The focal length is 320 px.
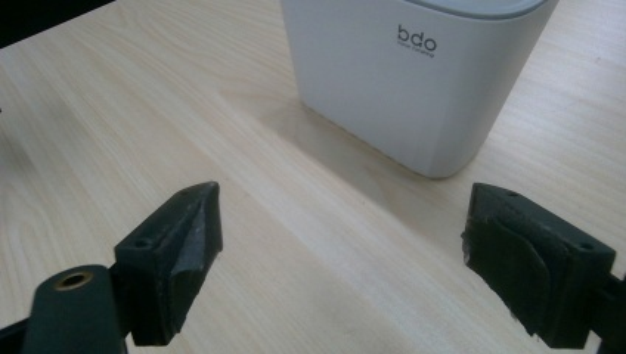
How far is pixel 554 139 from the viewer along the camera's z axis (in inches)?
8.86

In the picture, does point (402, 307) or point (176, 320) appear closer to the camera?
point (176, 320)

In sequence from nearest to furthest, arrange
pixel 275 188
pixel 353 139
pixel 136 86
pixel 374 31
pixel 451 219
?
pixel 374 31, pixel 451 219, pixel 275 188, pixel 353 139, pixel 136 86

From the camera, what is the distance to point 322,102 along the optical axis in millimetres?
237

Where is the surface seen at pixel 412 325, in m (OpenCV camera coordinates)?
(0.051, 0.076, 0.163)

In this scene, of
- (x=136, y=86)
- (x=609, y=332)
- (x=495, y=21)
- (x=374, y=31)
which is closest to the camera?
(x=609, y=332)

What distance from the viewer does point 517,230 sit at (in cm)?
7.7

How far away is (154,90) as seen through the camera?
296 millimetres

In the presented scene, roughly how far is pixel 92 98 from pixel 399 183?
28.8 cm

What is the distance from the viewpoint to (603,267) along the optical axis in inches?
2.49

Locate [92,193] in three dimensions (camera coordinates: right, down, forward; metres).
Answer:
(-0.159, 0.012, 0.231)

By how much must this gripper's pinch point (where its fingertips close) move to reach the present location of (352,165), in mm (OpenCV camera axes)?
(19, -14, 113)

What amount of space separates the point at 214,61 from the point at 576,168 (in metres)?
0.310

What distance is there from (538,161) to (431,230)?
94 mm

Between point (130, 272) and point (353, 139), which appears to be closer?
point (130, 272)

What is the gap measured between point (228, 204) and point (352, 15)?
0.451 feet

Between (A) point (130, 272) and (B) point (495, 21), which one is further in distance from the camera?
(B) point (495, 21)

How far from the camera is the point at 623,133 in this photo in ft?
0.731

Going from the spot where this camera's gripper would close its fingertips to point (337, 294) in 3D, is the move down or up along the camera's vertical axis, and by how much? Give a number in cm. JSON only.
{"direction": "down", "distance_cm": 5.8}

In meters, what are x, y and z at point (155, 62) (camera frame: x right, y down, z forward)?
(-0.159, -0.116, 0.324)

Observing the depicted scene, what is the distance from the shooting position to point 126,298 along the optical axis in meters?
0.065

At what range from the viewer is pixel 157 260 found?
64mm

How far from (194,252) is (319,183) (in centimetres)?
14.4

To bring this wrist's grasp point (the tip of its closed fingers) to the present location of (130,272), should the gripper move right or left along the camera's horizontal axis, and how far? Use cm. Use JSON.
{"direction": "left", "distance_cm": 4.6}

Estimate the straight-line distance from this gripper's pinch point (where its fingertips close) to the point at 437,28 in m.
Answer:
0.084

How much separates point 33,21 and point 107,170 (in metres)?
0.393

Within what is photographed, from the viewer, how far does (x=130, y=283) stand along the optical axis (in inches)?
2.57
